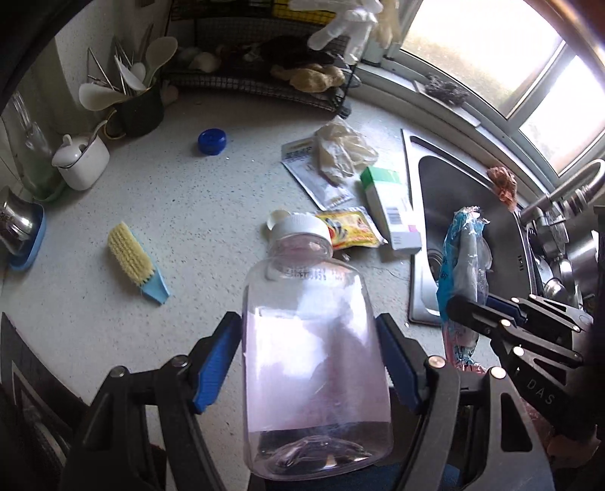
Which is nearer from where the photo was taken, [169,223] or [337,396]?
[337,396]

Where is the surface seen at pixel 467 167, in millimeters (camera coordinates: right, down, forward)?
(399, -211, 441)

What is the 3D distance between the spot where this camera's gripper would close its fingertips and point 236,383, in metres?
0.134

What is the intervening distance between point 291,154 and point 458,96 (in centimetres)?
47.0

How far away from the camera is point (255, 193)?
0.283 metres

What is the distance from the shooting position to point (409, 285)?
277mm

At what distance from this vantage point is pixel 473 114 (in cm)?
42.9

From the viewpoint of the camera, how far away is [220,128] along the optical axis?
0.320 metres

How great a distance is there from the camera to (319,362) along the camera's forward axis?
85mm

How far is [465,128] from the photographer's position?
1.390 ft

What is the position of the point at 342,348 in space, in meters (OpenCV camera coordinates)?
(0.015, 0.040, 0.089)

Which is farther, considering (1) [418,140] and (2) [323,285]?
(1) [418,140]

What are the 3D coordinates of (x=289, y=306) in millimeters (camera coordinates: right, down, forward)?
(-8, 23, 98)

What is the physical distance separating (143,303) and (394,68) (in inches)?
26.77

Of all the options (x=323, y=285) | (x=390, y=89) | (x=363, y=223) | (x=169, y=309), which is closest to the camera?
(x=323, y=285)

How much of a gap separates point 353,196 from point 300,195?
0.076m

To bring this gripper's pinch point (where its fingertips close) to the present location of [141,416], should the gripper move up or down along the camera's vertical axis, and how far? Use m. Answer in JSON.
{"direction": "down", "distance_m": 0.029}

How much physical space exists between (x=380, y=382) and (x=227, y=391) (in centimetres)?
17.2

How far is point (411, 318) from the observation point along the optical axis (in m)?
0.256

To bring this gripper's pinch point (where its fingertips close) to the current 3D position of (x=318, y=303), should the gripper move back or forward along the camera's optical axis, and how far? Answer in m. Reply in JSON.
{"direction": "back", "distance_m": 0.031}

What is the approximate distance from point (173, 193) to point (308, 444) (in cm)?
30.1

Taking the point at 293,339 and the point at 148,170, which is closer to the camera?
the point at 293,339

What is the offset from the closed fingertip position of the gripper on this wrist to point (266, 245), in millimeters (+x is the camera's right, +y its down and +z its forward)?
(-46, -43, 127)

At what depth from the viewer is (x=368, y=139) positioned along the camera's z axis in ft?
1.247

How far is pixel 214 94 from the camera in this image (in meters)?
0.357

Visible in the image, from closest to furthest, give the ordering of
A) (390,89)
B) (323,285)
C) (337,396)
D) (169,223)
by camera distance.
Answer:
1. (337,396)
2. (323,285)
3. (169,223)
4. (390,89)

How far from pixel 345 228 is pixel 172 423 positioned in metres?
0.259
